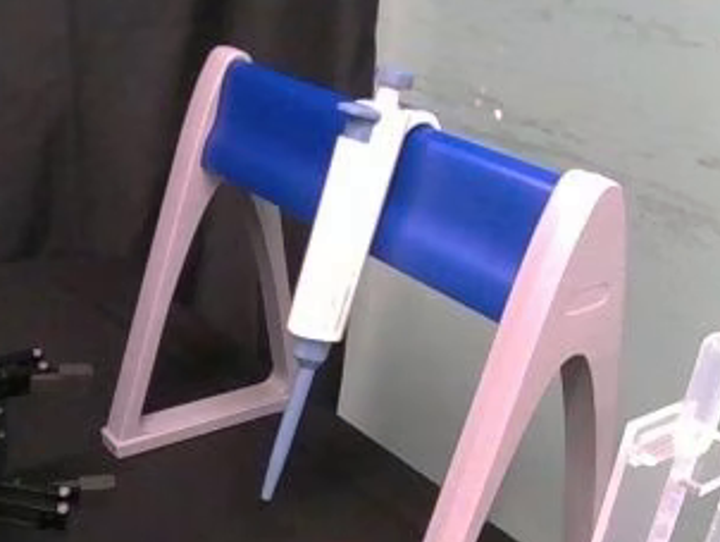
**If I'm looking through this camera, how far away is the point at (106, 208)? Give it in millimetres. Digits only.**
953

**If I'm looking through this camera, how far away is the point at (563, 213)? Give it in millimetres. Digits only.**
399

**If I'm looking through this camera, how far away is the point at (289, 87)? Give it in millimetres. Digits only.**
542

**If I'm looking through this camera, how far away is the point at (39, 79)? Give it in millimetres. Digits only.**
858

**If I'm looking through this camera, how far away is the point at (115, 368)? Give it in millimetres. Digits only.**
748

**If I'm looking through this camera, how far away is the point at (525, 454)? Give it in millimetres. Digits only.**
996

